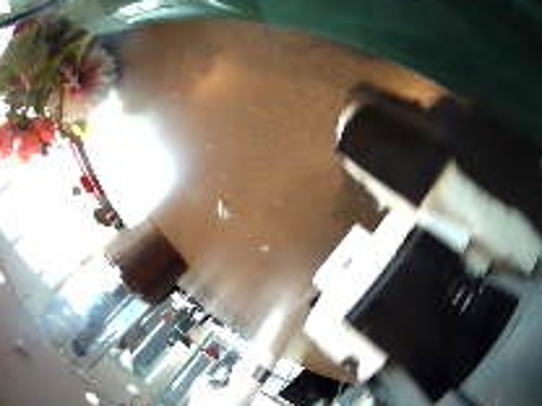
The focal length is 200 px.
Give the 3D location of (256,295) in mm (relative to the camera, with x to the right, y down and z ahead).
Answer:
(-16, 97, 196)

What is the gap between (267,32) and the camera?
0.056 m

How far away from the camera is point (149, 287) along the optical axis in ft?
0.818

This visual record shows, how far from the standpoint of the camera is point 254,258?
5.88 inches

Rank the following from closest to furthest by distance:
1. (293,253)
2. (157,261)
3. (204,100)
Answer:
(204,100) < (293,253) < (157,261)

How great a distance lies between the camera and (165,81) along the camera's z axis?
9.7 centimetres

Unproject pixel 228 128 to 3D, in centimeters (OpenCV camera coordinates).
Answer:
(-2.1, -3.6, 9.1)

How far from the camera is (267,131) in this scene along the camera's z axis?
81mm

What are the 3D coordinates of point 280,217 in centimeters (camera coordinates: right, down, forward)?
(0.5, 0.8, 10.6)

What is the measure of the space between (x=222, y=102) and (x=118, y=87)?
13.5 cm

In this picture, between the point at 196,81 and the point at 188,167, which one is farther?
the point at 188,167

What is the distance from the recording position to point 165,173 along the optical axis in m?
0.157

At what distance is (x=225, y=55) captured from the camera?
2.74 inches

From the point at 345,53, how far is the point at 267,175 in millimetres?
61

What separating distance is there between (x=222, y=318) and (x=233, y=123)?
1.600 feet

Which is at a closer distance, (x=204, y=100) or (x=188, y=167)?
(x=204, y=100)

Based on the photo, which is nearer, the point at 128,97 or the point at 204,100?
the point at 204,100

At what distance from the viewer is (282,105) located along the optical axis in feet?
0.231

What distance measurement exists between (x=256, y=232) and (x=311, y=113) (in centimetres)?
8.4

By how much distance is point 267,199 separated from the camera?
0.340 feet

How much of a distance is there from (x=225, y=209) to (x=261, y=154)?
0.057 metres

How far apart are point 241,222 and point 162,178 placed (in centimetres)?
9.3

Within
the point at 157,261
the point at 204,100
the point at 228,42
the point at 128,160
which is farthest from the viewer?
the point at 157,261
